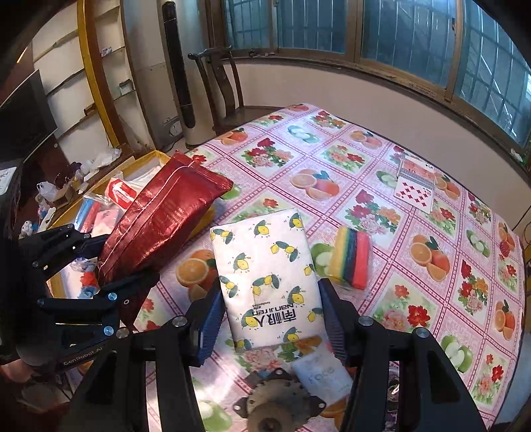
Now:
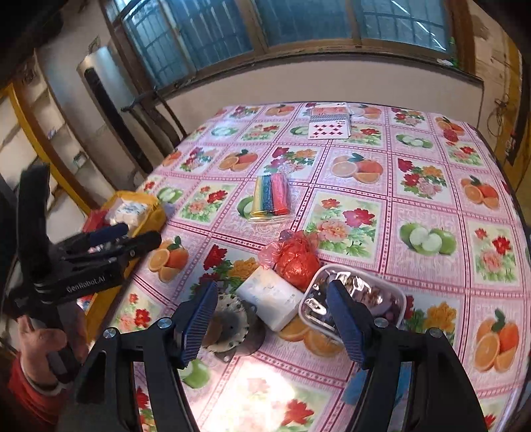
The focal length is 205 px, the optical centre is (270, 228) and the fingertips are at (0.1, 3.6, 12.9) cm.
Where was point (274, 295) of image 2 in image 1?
[331, 381]
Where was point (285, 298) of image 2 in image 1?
[340, 386]
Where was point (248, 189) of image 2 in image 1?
[324, 233]
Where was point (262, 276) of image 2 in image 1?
[324, 357]
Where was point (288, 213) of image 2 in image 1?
[364, 288]
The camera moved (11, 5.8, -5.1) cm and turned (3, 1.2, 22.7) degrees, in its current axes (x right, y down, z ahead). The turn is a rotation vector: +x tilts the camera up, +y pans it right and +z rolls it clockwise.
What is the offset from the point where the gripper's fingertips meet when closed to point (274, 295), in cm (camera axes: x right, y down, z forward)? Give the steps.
In image 1: (331, 381)
Lens distortion: too large to triangulate
Depth ~ 20.3 cm
Right of the camera ~ 0.4 cm
Down from the camera ~ 6.9 cm
From the fingertips = (right, down, depth) - fingertips = (0.4, 6.9, 20.3) - (0.1, 3.6, 12.9) = (0.3, 3.3, 7.4) cm
Is that point where the fingertips would close? no
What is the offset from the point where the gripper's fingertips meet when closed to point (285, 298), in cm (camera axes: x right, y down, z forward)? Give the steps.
In image 1: (340, 386)
Lens distortion: too large to triangulate
Depth ~ 19.8 cm
Right of the camera ~ 1.5 cm
Down from the camera ~ 7.0 cm
From the fingertips = (right, down, depth) - fingertips = (1.5, 7.0, 19.8) - (0.1, 3.6, 12.9) = (1.4, 3.4, 6.9) cm
Is that point where the fingertips would close? no
